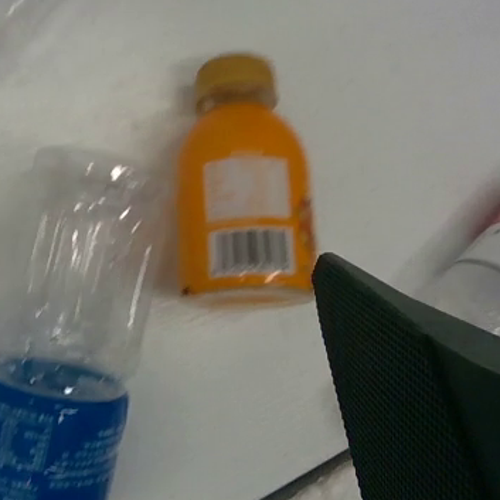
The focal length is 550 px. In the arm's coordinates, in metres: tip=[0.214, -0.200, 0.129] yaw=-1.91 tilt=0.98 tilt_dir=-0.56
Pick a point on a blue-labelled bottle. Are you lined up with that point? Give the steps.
Blue-labelled bottle: pixel (57, 397)
Going straight down, the gripper lands at: (71, 277)
Offset right in the picture ≈ -0.014 m
Offset up in the picture ≈ -0.042 m
Picture right, in the arm's axes = (cos(yaw), sin(yaw)) = (cos(-1.91), sin(-1.91)) = (-0.333, -0.943)
Picture up, in the arm's axes = (-sin(yaw), cos(yaw)) = (0.943, -0.333)
Move = offset right * picture right + offset up * picture up = -0.014 * (-0.333, -0.943) + (-0.042) * (0.943, -0.333) = (-0.035, 0.027) m
New position = tip + move = (0.214, -0.200) + (-0.035, 0.027) = (0.179, -0.173) m
Length of the move = sqrt((-0.035)^2 + 0.027^2) = 0.044 m
Lined up (within 0.02 m)? 0.044 >= 0.02, so no
